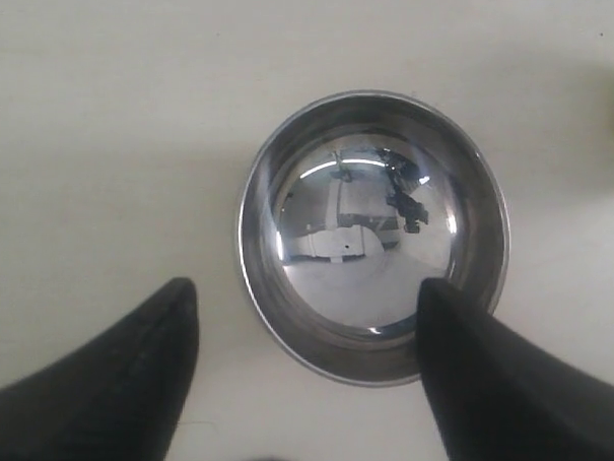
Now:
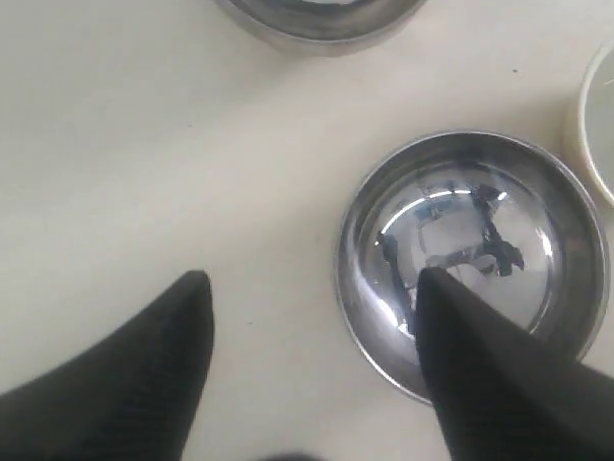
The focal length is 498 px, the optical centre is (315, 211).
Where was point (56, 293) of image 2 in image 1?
[167, 42]
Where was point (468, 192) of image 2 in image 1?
moved
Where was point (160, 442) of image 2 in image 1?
on the gripper
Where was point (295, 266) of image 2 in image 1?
hidden
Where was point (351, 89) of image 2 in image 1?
out of view
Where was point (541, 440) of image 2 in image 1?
on the gripper
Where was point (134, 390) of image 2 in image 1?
on the gripper
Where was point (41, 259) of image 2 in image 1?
[163, 5]
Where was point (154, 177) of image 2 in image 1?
out of view
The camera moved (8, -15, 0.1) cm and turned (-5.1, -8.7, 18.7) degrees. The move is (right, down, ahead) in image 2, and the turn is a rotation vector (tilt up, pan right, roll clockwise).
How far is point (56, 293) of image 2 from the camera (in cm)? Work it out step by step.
Same point in image 1: (167, 42)
Lens distortion: small
With the camera's turn undone = (167, 42) rotated by (5.1, 8.7, -18.7) degrees = (190, 44)
Parallax in y = 44 - 293 = -249 px
Pixels from centre = 44 - 211 = -167 px
Depth = (focal length * move down - pixels from centre * move ahead) / parallax = (498 * (-15) - (-167) * 0.1) / (-249) = (-7470 - (-16.7)) / (-249) = -7453.3 / (-249) = 29.9 cm
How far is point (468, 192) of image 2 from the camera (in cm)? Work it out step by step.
Same point in image 1: it moved, so can't triangulate
Estimated depth ~ 25.9 cm
